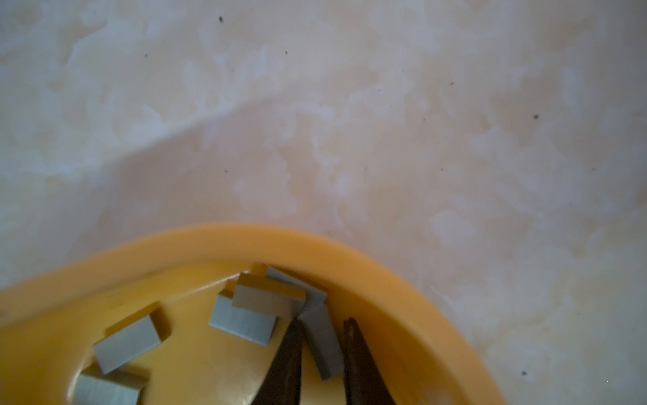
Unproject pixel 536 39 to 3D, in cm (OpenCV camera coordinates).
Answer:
(9.7, -6.9, 10.3)

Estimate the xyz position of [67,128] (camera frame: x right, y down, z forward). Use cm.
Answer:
(-11.8, -3.2, 10.6)

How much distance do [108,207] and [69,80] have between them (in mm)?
59

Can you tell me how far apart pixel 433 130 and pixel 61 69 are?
0.175m

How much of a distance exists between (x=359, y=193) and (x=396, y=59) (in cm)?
6.0

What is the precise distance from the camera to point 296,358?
0.242ft

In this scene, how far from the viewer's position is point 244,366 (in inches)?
3.92

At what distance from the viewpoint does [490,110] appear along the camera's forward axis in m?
0.102

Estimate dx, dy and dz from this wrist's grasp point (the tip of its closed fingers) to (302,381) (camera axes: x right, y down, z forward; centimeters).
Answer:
(-0.7, 2.1, 0.3)

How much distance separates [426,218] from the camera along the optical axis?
10.1 centimetres

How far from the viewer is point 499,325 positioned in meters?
0.099

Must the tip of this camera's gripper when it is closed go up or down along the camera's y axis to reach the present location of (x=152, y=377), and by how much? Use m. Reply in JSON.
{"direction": "down", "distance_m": 0.022}

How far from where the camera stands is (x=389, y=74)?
10.3 cm

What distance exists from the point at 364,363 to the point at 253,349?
2.14 inches

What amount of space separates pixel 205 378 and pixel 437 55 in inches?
6.73

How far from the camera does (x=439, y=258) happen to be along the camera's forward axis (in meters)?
0.100

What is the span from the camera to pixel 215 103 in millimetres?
105

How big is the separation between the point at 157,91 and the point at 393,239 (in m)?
0.126

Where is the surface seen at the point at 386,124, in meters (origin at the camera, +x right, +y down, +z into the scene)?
(0.029, -0.033, 0.103)

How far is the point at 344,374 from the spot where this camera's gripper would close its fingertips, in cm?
2.1

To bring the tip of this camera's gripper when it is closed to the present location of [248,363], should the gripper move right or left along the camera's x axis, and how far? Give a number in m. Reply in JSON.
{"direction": "left", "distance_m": 0.031}

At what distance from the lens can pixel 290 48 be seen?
0.105 m
